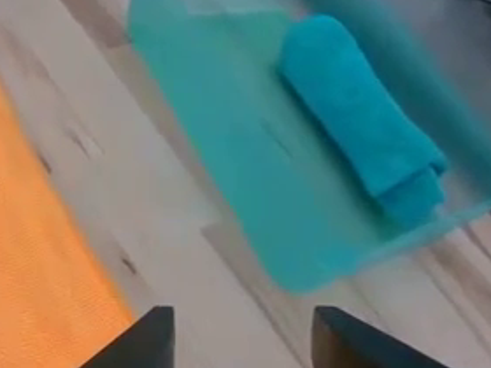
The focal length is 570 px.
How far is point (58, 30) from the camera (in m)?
0.386
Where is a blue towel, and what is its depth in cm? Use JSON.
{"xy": [395, 158], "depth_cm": 37.7}
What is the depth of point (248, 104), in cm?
31.5
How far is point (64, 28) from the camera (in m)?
0.389
